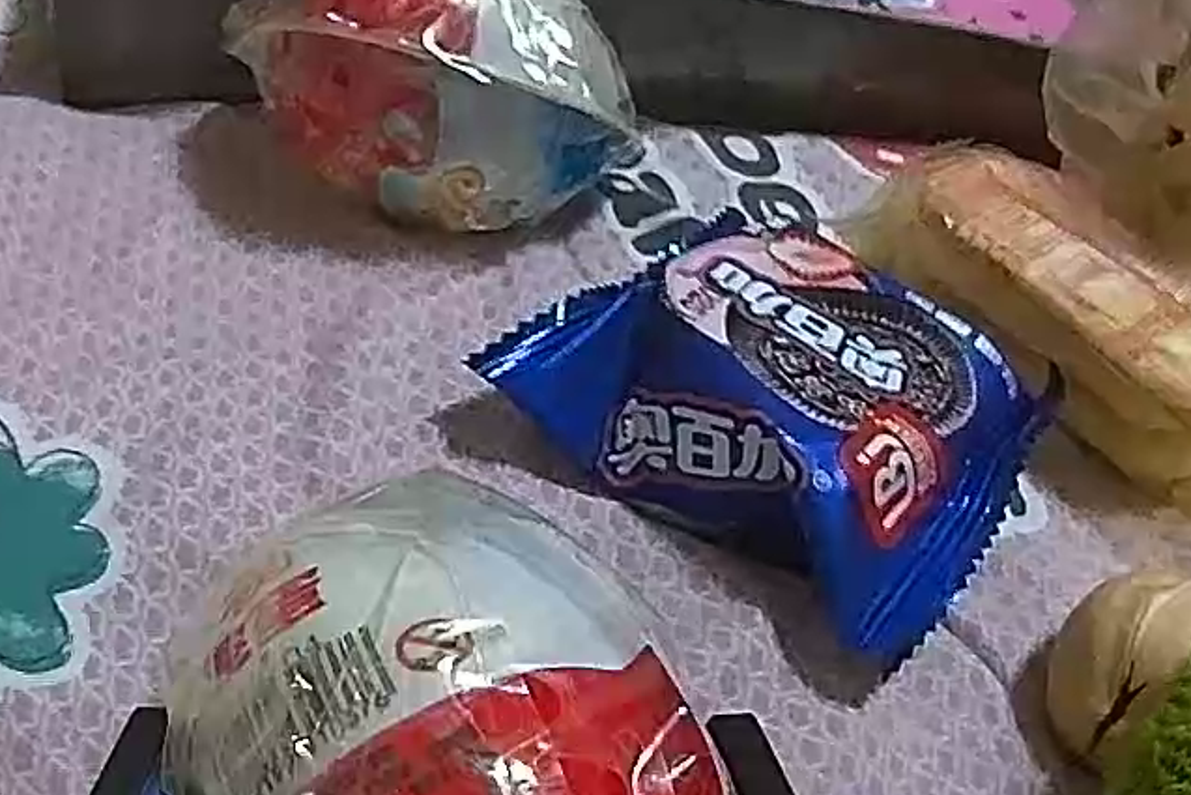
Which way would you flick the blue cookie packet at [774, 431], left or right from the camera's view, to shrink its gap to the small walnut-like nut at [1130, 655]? Right
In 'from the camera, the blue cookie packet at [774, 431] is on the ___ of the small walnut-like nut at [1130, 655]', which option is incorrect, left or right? Right
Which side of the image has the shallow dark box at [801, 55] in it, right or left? Right
